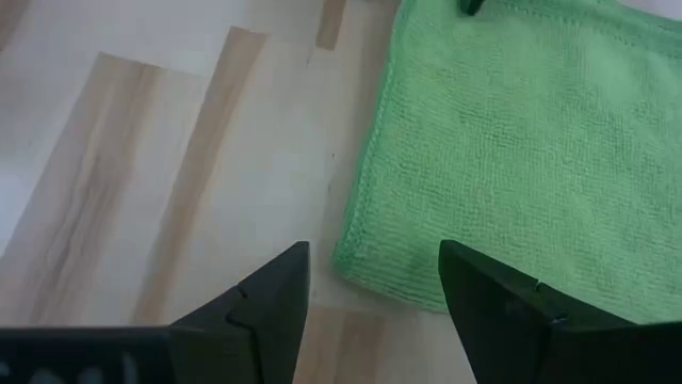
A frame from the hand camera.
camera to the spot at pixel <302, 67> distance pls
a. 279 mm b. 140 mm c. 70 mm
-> b
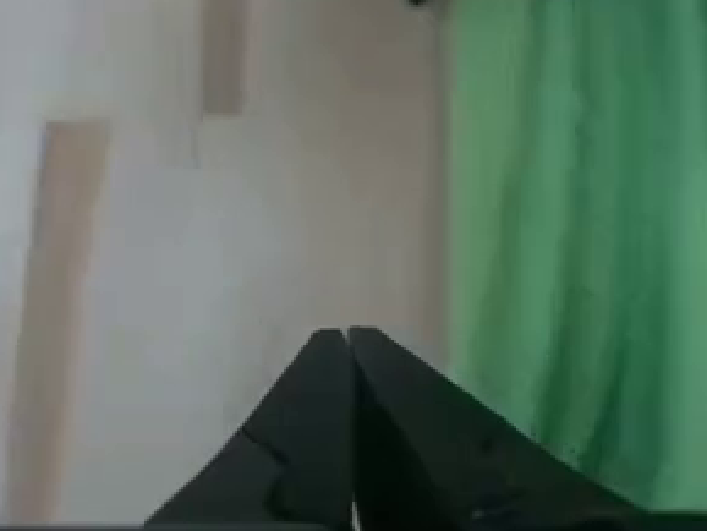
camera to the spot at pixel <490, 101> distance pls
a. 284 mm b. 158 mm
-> b
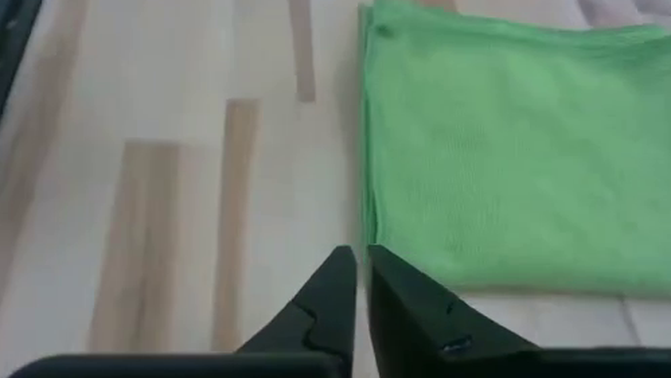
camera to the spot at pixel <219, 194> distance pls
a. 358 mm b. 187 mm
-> b
